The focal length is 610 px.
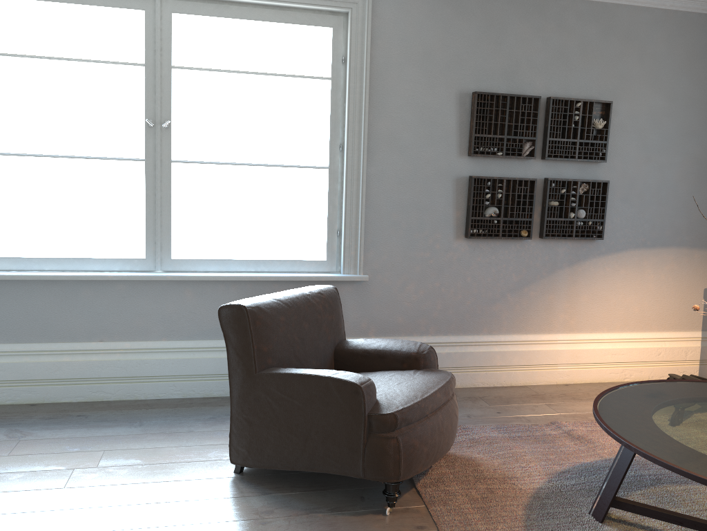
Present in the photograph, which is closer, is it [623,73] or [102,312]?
[102,312]

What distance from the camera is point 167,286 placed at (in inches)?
148

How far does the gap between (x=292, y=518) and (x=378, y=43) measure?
9.30 feet

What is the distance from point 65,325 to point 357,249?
183 cm

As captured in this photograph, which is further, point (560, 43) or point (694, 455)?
point (560, 43)

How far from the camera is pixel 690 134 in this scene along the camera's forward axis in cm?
442

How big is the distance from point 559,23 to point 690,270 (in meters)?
2.05

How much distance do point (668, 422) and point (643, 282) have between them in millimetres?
2470

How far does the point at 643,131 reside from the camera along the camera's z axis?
14.2ft

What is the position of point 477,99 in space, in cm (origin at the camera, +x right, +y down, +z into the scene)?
(81, -106, 401)

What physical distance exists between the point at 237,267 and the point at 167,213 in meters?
0.54

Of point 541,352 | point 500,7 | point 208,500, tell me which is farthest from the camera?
point 541,352

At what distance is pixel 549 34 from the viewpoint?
4115 mm

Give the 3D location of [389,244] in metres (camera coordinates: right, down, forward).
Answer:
(0.23, -0.11, 4.03)

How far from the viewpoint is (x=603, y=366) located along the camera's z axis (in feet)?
14.5

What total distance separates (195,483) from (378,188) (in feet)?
6.96

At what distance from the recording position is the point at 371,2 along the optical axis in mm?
3802

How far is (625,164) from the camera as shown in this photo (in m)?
4.34

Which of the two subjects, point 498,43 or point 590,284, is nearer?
point 498,43

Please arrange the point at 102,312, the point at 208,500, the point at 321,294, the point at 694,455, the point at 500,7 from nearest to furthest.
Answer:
1. the point at 694,455
2. the point at 208,500
3. the point at 321,294
4. the point at 102,312
5. the point at 500,7

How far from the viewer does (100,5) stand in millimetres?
3554

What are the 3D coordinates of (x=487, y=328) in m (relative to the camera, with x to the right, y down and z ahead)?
(0.93, 0.46, 4.25)

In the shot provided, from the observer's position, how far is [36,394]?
3629mm
